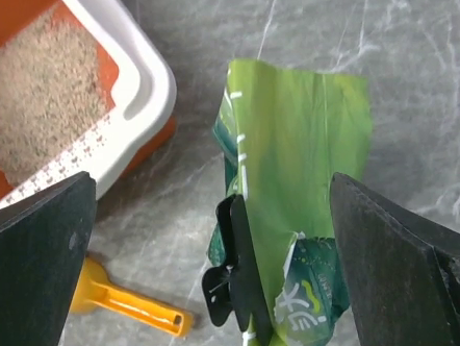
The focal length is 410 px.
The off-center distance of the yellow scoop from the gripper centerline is 14 centimetres to the left.
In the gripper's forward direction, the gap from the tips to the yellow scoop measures 7 centimetres.
